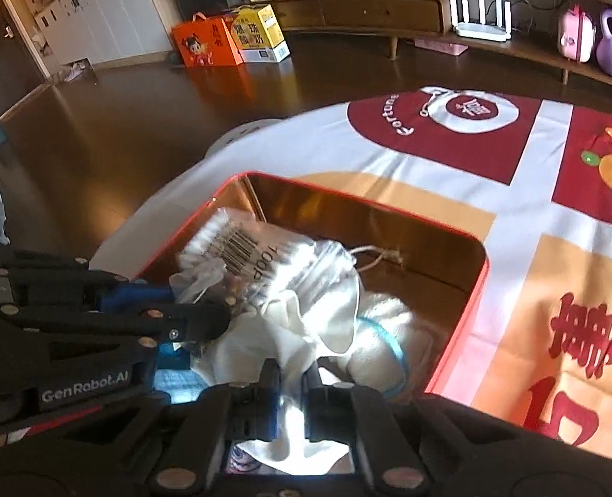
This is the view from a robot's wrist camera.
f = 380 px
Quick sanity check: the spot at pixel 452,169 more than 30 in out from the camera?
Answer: No
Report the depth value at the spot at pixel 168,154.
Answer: Close to 156.6 cm.
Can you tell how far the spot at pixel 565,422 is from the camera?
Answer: Estimated at 16.3 cm.
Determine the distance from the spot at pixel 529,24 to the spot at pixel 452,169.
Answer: Straight line: 161.1 cm.
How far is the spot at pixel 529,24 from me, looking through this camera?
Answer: 129.2 cm or so.
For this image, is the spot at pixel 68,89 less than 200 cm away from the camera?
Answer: No
